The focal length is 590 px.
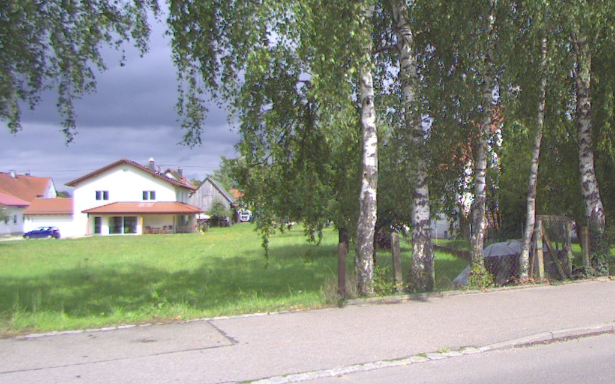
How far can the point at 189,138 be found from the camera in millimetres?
10856

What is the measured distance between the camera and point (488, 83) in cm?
853

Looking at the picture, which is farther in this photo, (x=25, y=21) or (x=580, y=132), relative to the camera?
(x=580, y=132)

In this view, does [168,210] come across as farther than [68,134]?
Yes

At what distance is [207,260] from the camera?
27065 mm

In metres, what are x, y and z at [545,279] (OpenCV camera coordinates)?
(4.16, 1.48, 9.82)

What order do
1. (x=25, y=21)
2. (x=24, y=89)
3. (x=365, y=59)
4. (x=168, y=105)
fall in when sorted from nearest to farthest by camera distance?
(x=365, y=59), (x=25, y=21), (x=24, y=89), (x=168, y=105)

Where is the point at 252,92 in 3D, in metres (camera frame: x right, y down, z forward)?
(-1.17, -2.11, 13.49)

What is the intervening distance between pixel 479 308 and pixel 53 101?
7.14 m

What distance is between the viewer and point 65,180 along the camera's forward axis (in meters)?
73.9

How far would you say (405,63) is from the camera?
399 inches

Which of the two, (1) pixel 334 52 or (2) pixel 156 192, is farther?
(2) pixel 156 192

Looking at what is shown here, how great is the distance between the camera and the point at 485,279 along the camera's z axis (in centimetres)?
969

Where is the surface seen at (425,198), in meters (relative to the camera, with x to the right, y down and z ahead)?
(1.99, 0.10, 9.78)

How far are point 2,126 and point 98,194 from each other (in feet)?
230

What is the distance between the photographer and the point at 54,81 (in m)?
9.98

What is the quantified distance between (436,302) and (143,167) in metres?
70.3

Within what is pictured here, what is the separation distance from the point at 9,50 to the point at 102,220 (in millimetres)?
67825

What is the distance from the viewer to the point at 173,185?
76035 mm

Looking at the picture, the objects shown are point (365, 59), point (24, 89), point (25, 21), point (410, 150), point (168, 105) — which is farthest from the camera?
point (168, 105)

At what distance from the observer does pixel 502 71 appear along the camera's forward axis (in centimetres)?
750

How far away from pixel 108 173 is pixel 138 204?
5.64 metres

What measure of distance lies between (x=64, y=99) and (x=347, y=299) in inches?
210
